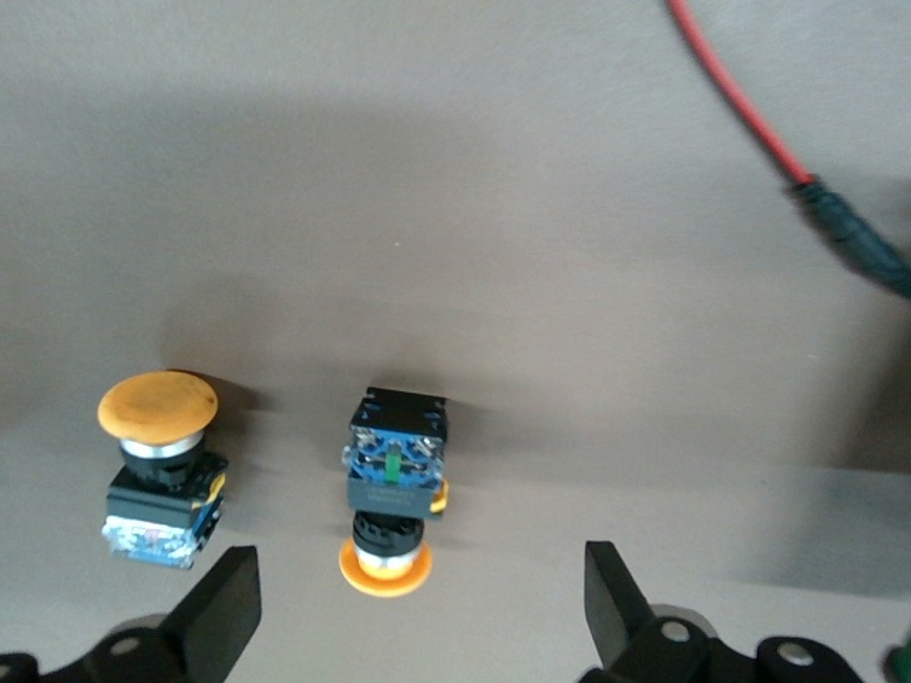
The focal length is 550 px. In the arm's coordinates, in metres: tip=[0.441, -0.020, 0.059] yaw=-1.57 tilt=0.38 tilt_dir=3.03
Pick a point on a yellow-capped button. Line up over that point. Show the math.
Yellow-capped button: pixel (153, 409)
Spot straight below the gripper: (436, 464)
Gap right in the image ≈ -0.102 m
Gap up in the image ≈ 0.023 m
Image right, in the arm's axes = (cos(yaw), sin(yaw)) = (cos(-1.57), sin(-1.57)) = (0.001, -1.000)
Image up, in the arm's axes = (-sin(yaw), cos(yaw)) = (1.000, 0.001)
Move = gap right × image right + gap up × image up = -0.102 × (0.001, -1.000) + 0.023 × (1.000, 0.001) = (0.023, 0.102) m
Goal = tip + move = (0.441, -0.020) + (0.023, 0.102) = (0.464, 0.082) m
Distance to move = √(0.023² + 0.102²) = 0.105 m
Lined up before the move (within 0.02 m)? 0.105 ≥ 0.02, so no
